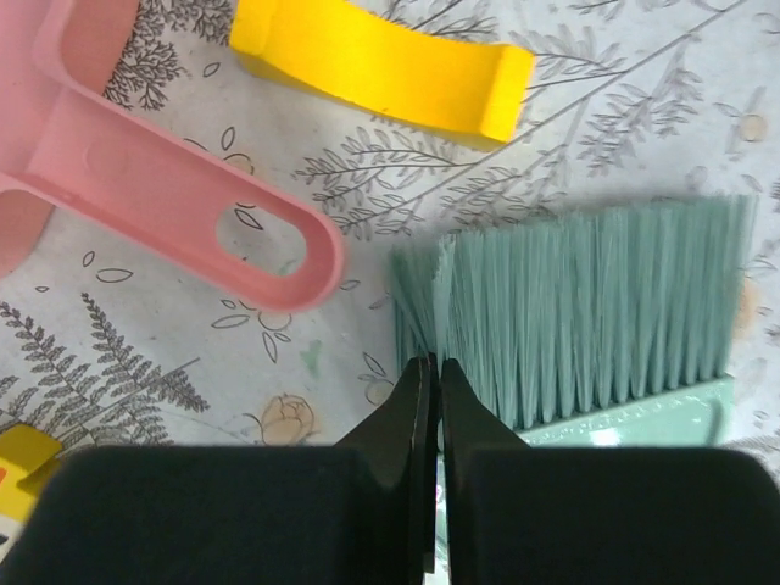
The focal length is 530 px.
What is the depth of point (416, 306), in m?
0.157
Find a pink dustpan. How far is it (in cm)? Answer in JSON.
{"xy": [135, 165], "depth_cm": 12.0}
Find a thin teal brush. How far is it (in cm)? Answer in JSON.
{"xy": [577, 305], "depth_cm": 15.6}
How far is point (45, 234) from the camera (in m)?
0.150
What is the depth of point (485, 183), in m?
0.167
